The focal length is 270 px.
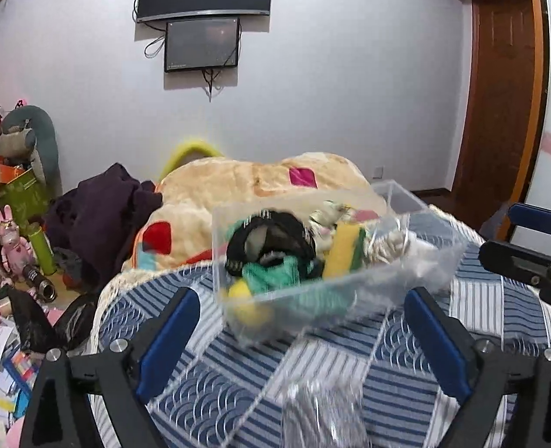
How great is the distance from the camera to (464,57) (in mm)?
1549

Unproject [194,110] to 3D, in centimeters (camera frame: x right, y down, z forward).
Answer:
(-47.3, -63.4, 137.6)

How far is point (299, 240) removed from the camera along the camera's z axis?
0.270 m

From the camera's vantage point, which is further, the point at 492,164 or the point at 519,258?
the point at 492,164

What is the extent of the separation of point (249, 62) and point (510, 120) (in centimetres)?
192.7

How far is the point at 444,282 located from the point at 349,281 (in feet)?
0.478

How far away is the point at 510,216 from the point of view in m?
0.156

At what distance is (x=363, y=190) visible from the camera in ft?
1.189

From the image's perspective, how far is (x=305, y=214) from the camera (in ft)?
1.187

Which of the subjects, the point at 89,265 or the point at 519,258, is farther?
the point at 89,265

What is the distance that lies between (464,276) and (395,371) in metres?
0.175

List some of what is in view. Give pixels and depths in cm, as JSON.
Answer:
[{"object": "blue-and-white patchwork quilt", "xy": [224, 404], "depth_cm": 19.2}]

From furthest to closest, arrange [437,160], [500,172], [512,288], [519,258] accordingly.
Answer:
[437,160] → [500,172] → [512,288] → [519,258]

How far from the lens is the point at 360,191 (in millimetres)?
362

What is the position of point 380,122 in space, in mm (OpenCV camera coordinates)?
(737, -729, 1701)

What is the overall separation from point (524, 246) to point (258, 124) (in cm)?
168.6

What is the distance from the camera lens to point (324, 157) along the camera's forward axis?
3.028 feet

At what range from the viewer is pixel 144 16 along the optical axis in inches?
38.00
